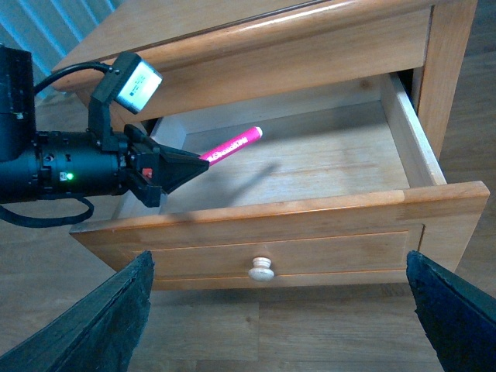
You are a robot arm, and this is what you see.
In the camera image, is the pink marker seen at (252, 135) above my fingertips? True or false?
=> True.
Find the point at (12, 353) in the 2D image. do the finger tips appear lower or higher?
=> The finger tips are higher in the 2D image.
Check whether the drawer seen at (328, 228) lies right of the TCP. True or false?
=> true
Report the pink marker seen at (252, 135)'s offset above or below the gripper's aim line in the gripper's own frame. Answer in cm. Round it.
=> The gripper should go 5 cm down.
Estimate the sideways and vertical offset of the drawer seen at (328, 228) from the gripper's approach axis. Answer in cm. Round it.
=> It's 6 cm right and 9 cm down in the gripper's frame.
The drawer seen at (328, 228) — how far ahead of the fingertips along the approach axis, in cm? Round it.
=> That'd be 13 cm.
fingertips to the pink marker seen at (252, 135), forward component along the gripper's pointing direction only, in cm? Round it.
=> Close to 26 cm.
